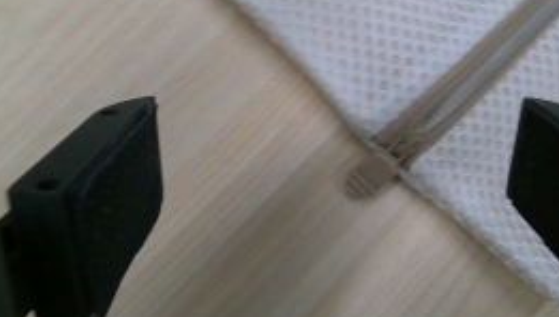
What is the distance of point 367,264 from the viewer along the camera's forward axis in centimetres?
14.8

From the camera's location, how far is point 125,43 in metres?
0.148

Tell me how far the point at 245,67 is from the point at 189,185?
42mm

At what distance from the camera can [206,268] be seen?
5.64 inches

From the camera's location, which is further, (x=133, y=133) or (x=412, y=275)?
(x=412, y=275)

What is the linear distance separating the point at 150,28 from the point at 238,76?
3.2cm

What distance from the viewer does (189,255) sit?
0.143 metres

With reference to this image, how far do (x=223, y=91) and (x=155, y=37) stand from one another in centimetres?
2.8

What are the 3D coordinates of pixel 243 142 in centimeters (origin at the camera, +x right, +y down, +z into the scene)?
(-1.1, -0.5, 14.8)

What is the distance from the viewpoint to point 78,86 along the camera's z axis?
14.5cm

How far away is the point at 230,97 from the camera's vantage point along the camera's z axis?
149 mm

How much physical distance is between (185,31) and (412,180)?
8.9cm

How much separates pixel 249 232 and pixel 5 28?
0.323 ft

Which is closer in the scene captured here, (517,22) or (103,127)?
(103,127)

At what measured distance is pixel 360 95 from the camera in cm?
15.3

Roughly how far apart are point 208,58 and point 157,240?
5.9cm

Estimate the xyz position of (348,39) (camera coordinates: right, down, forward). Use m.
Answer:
(0.023, -0.041, 0.155)

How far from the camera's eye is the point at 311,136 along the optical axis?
0.494ft

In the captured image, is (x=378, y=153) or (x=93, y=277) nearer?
(x=93, y=277)

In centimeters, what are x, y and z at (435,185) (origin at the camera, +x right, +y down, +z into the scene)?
(5.2, 0.9, 15.2)

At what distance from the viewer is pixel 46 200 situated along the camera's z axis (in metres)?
0.068
